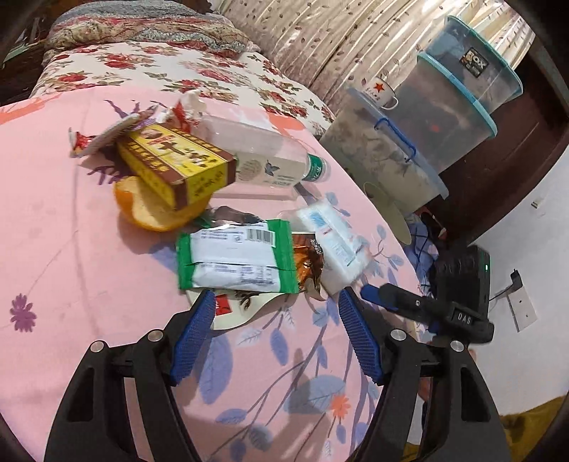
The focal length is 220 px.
depth from camera for the plastic bottle located at (263, 156)
Round it.

0.22 metres.

what depth is the green-edged wrapper located at (236, 261) at
Round it.

0.15 metres.

What distance is the point at (351, 212) from the camera at? Round it.

0.38 metres.

As seen in the photo, which lies farther from the camera: the point at (240, 194) or the point at (208, 254)?

The point at (240, 194).

The plastic bottle located at (263, 156) from the point at (372, 340), distance? Round it.

0.20 metres.

For this photo, is the point at (254, 257) or the point at (372, 340) closer to the camera?

The point at (372, 340).

